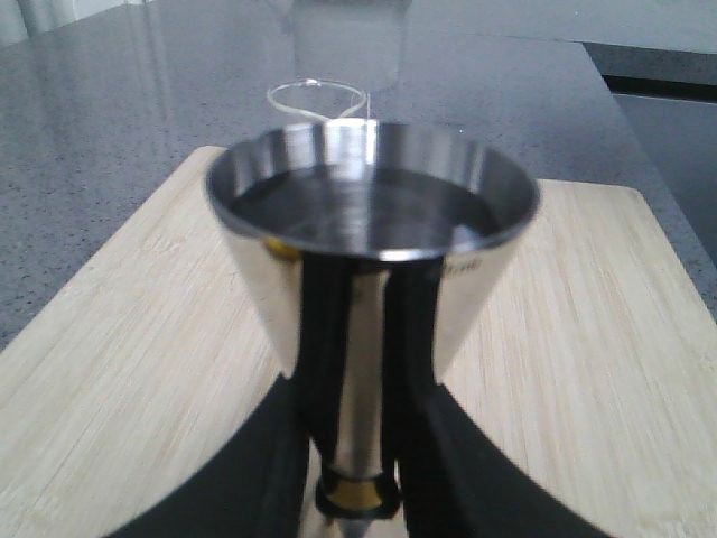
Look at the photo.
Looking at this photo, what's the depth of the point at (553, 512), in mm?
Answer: Roughly 68 millimetres.
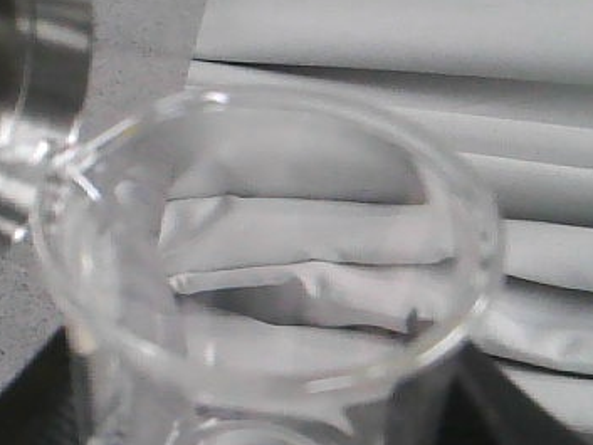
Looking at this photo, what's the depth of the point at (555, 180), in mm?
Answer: Roughly 567 millimetres.
